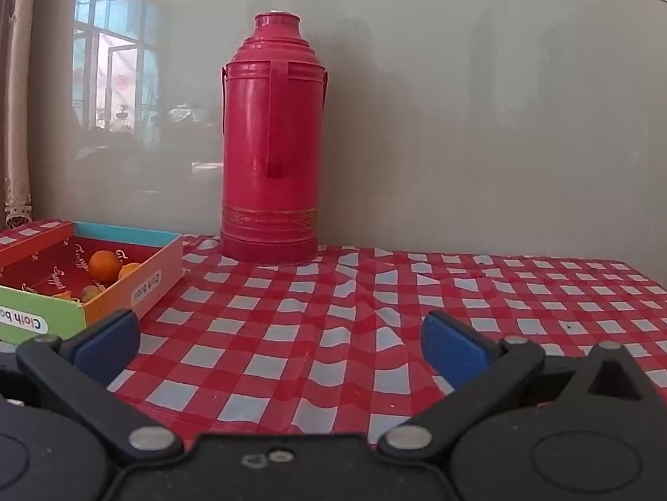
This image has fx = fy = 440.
### If a robot asked for the item further left, in the camera's view, chose wrongly, which did it take, the small round fruit @ column 105, row 263 or the red flask?
the red flask

### After rotating this photo by 180 degrees, is the small round fruit @ column 105, row 263 to the left or right of the red flask?
right

